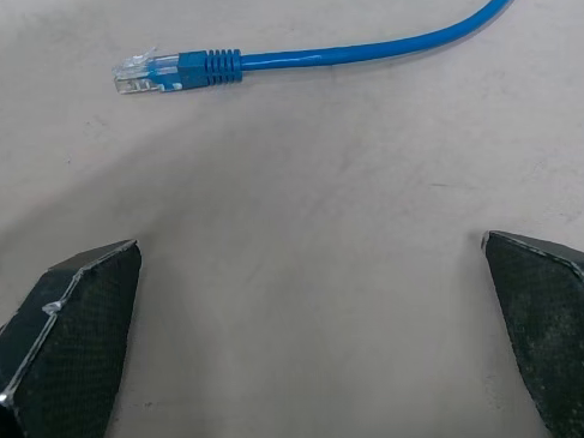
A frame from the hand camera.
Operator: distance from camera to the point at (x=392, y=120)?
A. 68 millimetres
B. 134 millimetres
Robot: B
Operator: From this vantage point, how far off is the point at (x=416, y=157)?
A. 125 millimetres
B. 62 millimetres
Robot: A
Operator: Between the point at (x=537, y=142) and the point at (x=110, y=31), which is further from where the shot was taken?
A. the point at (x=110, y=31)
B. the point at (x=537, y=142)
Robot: A
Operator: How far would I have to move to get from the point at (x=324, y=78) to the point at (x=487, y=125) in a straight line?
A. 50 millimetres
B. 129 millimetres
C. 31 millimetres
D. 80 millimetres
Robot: A
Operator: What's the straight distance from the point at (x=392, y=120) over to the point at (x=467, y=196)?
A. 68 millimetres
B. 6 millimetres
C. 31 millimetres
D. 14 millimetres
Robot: C
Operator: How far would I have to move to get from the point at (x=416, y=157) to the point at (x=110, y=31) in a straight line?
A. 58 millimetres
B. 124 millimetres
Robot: B
